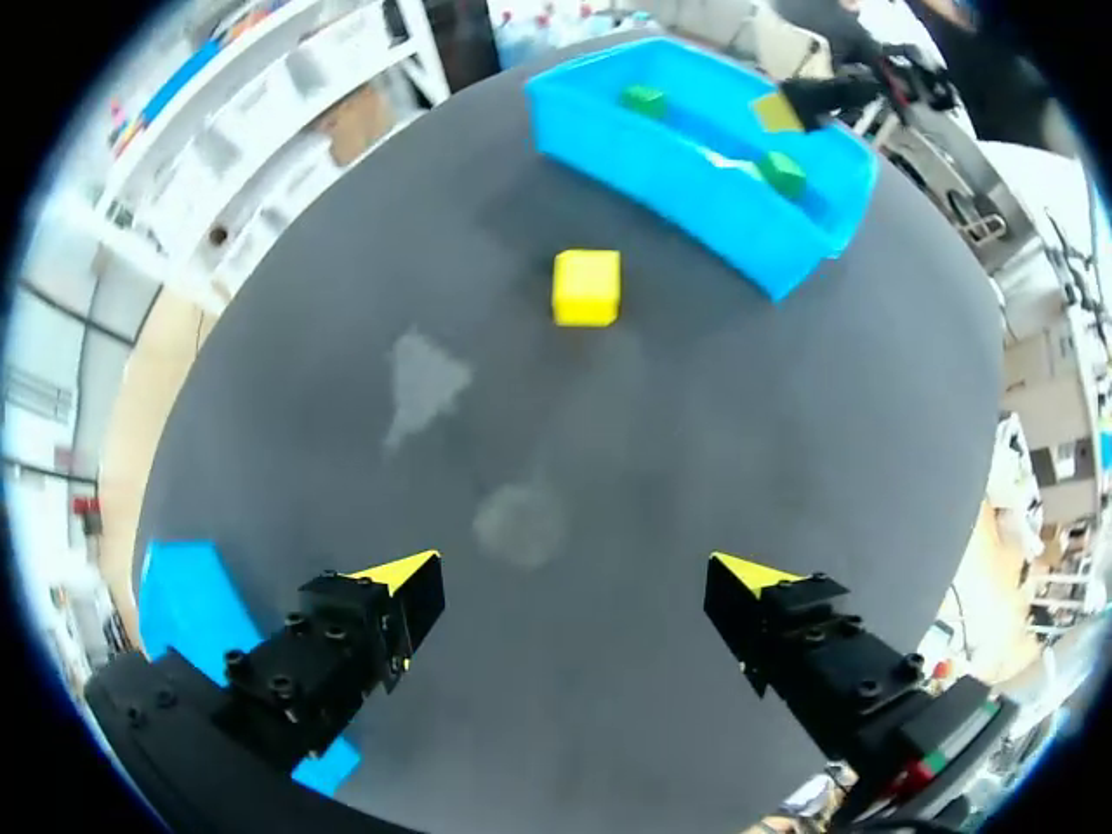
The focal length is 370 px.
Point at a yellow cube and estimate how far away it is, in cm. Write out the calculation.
Location: (588, 273)
Endpoints: (553, 288), (619, 288)
Span in pixels = 619 - 553 = 66 px
Real span: about 3.4 cm
Depth = focal length * real span / span in pixels = 370 * 3.4 / 66 = 19.1 cm
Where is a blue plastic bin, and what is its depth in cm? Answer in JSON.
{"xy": [654, 160], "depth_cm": 17.6}
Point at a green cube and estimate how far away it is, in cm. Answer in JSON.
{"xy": [777, 165], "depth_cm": 19.0}
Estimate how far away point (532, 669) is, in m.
0.172
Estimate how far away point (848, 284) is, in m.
0.214
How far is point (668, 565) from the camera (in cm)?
18.2
